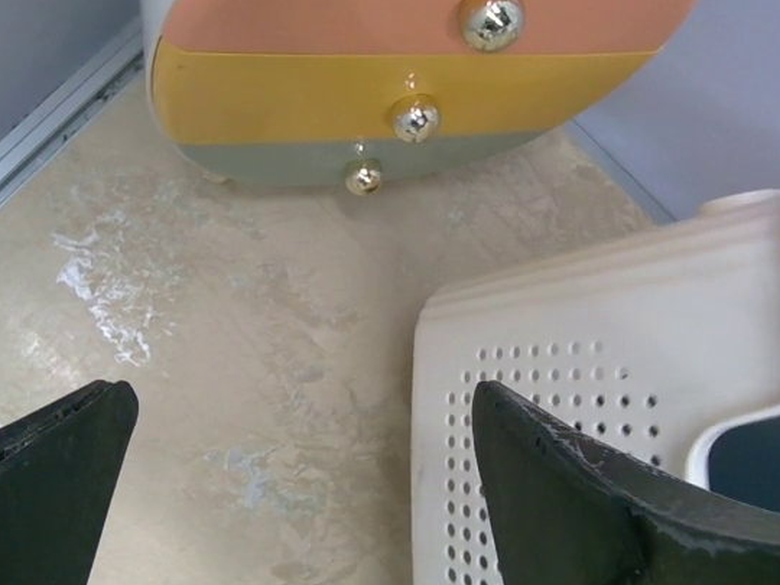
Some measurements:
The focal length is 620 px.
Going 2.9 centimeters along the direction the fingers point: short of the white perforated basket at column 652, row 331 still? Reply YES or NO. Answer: YES.
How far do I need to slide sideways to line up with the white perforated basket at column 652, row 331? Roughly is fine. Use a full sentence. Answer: I need to move sideways to line up with the white perforated basket at column 652, row 331, and the move is 5 inches right.
